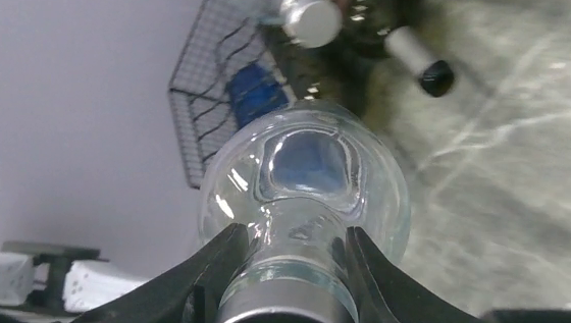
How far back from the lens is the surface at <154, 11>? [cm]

61.8 centimeters.

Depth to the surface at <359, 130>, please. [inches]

6.5 inches.

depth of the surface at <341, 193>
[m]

0.155 meters.

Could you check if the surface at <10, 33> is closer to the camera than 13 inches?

No.

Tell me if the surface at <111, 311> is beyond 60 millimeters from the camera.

Yes.

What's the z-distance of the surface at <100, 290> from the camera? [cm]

54.4 centimeters.

